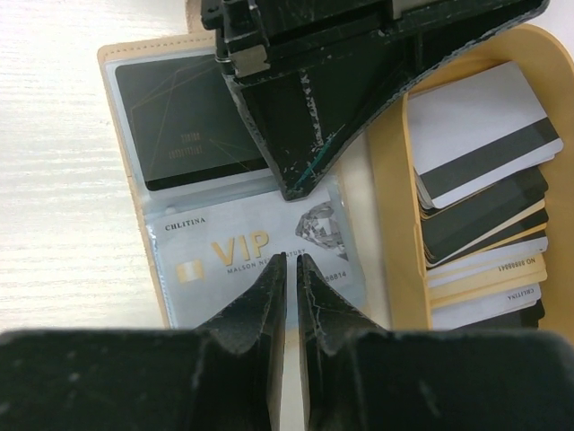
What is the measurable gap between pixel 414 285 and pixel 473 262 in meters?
0.045

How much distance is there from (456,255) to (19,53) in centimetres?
22.4

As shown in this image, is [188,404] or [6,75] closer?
[188,404]

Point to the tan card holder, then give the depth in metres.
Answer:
(146, 45), 0.177 metres

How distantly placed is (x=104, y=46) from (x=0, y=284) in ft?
0.376

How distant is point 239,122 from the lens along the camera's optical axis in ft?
0.598

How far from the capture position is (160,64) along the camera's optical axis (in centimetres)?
17.6

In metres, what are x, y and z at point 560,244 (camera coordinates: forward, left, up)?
(0.208, -0.150, -0.016)

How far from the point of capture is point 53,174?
0.173m

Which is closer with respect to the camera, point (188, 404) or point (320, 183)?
point (188, 404)

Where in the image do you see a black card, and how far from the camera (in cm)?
(176, 117), 17.5 cm

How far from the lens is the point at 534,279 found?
0.214 m

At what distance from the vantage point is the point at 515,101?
197 millimetres

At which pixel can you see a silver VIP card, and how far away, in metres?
(222, 251), 0.183 metres

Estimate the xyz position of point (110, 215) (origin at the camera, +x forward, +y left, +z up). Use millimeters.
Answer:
(180, 81, 0)

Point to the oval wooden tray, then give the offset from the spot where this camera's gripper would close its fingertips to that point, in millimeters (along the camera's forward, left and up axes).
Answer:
(387, 233), offset (49, -51, 8)

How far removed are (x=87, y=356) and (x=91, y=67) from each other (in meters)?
0.175

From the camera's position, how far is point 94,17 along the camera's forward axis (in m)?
0.172

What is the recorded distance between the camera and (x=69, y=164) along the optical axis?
17.4cm

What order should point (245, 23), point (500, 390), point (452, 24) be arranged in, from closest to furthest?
point (500, 390) → point (245, 23) → point (452, 24)

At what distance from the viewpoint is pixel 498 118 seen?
0.193m
